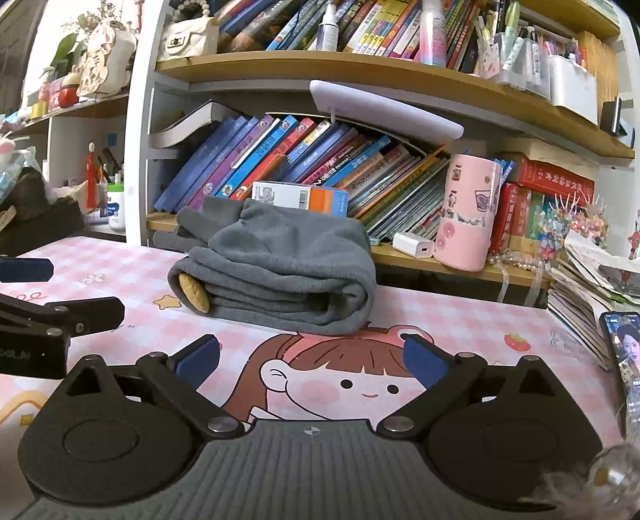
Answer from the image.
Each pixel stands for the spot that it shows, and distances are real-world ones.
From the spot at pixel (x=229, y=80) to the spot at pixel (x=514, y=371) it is 61.4 cm.
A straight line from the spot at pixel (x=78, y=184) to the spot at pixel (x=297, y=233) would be 74.9 cm long.
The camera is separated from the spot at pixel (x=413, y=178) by 45.5 cm.
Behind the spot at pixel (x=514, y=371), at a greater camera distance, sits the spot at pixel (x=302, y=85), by 40.2 cm.
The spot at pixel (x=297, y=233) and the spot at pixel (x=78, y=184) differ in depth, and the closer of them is the spot at pixel (x=297, y=233).
